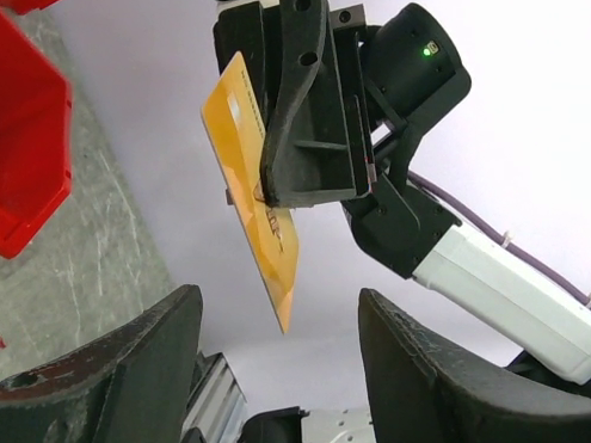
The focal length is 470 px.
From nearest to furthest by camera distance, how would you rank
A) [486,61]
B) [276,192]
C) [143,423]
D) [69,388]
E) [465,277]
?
[69,388]
[143,423]
[276,192]
[465,277]
[486,61]

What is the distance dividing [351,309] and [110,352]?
635mm

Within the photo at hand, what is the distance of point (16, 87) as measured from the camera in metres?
0.412

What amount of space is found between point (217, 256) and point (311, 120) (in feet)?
1.667

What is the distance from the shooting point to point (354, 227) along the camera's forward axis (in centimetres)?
31.9

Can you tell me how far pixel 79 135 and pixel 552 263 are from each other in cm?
66.4

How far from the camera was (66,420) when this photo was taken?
0.059 metres

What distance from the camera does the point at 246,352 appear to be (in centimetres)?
72.8

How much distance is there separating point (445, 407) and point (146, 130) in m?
0.688

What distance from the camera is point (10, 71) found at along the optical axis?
1.312 feet

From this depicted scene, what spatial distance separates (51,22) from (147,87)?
149mm

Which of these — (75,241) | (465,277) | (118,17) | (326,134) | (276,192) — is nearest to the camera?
(276,192)

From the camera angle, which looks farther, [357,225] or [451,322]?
[451,322]

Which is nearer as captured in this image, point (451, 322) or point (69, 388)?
point (69, 388)

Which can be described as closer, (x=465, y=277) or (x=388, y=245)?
(x=388, y=245)

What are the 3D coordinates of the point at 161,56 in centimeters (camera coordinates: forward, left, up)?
(67.8, 19.3, 23.8)

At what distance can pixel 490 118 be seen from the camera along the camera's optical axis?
63.9cm

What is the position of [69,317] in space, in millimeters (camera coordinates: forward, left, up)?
(418, 207, -88)

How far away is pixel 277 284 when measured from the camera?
15.4cm

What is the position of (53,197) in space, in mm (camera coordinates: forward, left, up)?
(348, 183, 18)

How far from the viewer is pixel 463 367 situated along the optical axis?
3.32 inches

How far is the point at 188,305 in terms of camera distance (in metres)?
0.130

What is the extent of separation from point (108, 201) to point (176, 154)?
0.144 meters
